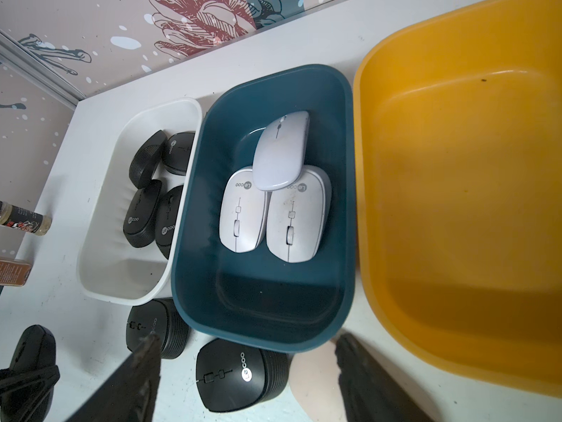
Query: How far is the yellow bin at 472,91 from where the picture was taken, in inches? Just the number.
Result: 8.9
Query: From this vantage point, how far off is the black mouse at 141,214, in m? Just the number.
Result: 0.333
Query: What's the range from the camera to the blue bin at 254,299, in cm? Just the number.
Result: 25.3
